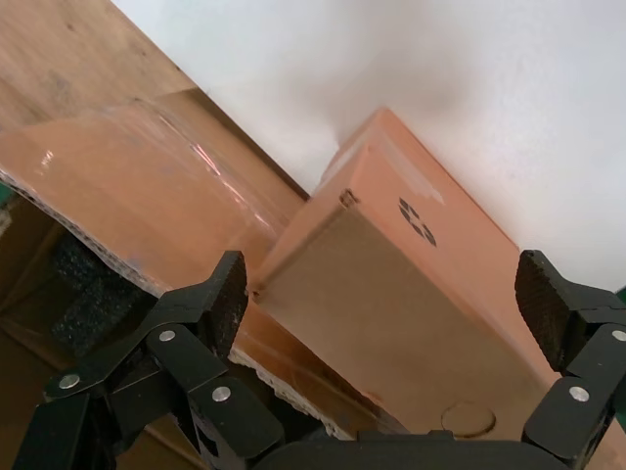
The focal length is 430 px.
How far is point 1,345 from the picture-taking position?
0.41m

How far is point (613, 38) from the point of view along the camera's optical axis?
0.906ft

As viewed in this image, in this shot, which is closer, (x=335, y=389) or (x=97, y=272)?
(x=335, y=389)

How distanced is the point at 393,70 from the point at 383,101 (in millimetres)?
22

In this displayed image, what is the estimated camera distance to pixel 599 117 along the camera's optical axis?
0.991 feet

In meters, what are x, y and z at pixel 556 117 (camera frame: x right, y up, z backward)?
(0.183, 0.088, -0.305)

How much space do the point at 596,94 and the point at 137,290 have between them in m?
0.41

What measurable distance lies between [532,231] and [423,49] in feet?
0.59

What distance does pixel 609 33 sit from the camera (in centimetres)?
27.5

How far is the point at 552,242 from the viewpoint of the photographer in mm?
355

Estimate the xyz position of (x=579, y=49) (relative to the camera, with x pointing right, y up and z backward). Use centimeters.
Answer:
(18.6, 13.0, -28.2)

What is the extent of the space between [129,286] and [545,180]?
1.205 feet

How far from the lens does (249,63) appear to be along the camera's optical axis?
311 mm

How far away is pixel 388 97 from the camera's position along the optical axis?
31.3 centimetres

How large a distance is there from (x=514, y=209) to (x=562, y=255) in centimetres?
6.7

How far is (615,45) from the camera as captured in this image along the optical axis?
0.913 feet

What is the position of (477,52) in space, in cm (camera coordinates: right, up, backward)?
(11.6, 12.8, -29.0)

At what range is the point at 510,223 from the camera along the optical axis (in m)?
0.35

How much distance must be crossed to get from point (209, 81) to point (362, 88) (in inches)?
4.45
